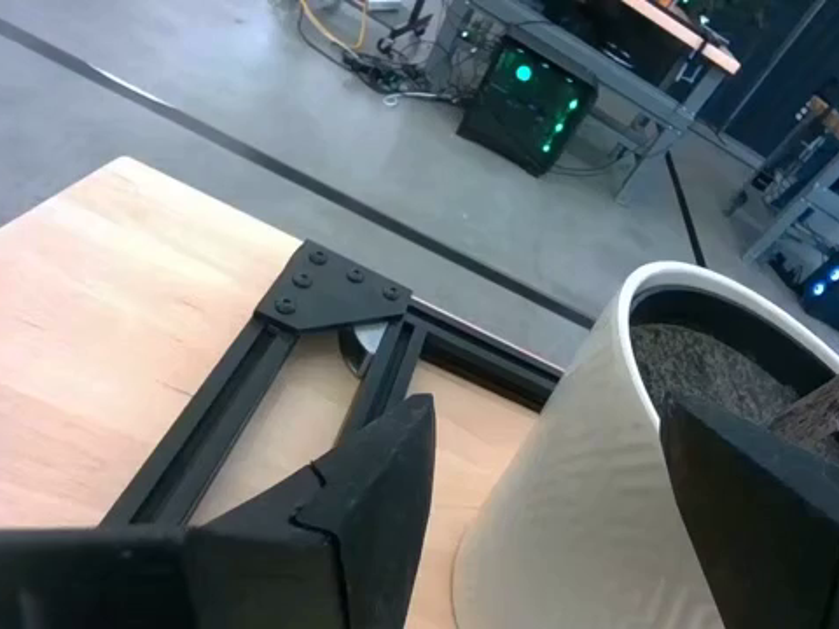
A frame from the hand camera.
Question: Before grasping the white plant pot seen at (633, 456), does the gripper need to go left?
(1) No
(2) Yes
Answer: (1) No

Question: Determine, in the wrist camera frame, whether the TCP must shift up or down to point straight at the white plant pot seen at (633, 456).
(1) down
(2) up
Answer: (1) down

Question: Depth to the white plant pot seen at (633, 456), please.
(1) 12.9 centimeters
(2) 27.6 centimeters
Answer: (1) 12.9 centimeters

